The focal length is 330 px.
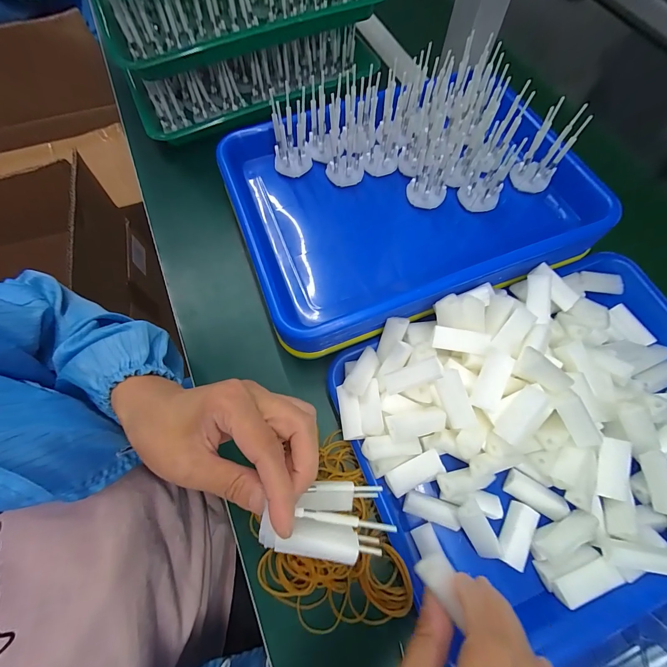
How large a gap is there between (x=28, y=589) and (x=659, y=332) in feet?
1.702

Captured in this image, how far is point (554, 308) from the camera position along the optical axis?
0.312 m

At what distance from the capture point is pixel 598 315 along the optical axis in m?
0.276

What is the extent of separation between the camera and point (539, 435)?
0.258 metres

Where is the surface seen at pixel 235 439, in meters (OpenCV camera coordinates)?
(-0.053, 0.058, 0.180)

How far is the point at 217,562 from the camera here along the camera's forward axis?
35.5 cm

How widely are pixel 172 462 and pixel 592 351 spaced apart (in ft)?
1.117

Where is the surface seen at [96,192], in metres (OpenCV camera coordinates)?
(-0.528, -0.313, 0.735)

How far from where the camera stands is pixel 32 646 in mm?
170

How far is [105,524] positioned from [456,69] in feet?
1.662

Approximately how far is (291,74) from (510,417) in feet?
1.739

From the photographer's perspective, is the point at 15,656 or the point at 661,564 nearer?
the point at 15,656

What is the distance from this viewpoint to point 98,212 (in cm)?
76.5

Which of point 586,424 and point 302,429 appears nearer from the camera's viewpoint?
point 302,429

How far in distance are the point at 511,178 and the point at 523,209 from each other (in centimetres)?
3.5

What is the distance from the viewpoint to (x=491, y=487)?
27.8cm

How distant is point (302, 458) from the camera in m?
0.188

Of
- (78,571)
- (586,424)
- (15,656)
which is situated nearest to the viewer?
(15,656)

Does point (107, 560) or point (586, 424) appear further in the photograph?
point (586, 424)

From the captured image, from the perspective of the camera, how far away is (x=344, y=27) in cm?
42.0

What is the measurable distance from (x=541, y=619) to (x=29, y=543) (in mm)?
333

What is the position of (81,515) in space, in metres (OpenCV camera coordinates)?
(-0.157, 0.113, 0.205)

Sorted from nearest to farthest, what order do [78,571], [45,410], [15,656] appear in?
[15,656]
[78,571]
[45,410]
